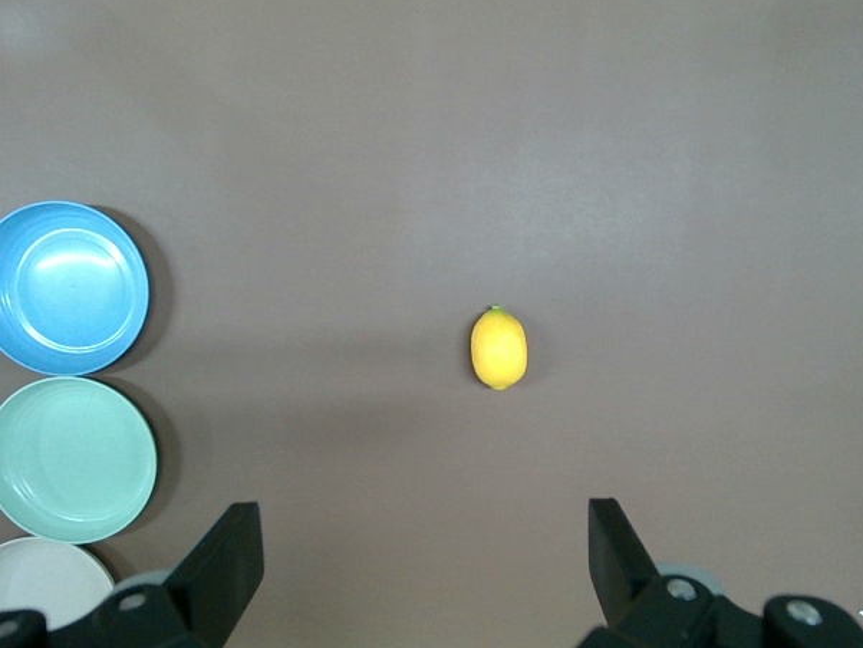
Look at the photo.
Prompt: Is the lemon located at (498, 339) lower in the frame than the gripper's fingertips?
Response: no

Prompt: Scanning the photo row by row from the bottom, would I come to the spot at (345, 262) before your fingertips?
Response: no

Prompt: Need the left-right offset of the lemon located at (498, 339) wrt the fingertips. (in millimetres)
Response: right 53 millimetres

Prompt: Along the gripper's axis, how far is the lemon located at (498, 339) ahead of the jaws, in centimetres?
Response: approx. 42.6 centimetres

